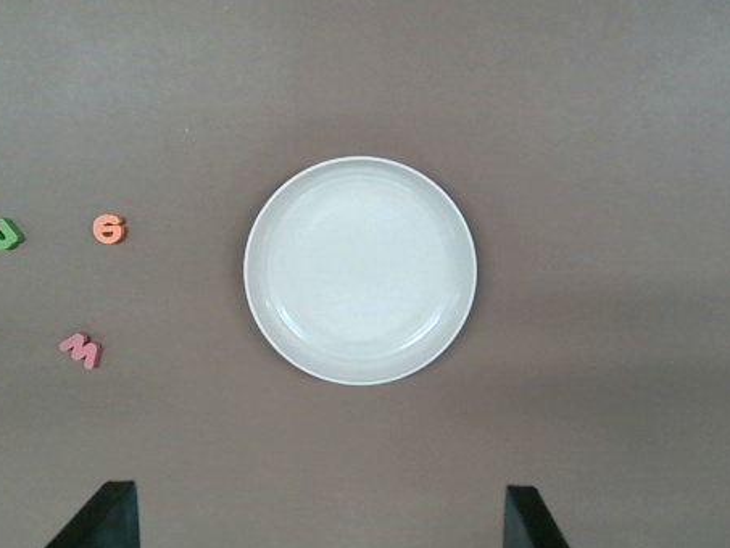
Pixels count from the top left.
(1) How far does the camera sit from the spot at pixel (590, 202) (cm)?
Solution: approximately 54.2 cm
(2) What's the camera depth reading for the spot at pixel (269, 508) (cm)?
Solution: approximately 60.2 cm
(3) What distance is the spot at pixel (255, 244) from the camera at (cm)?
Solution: approximately 53.2 cm
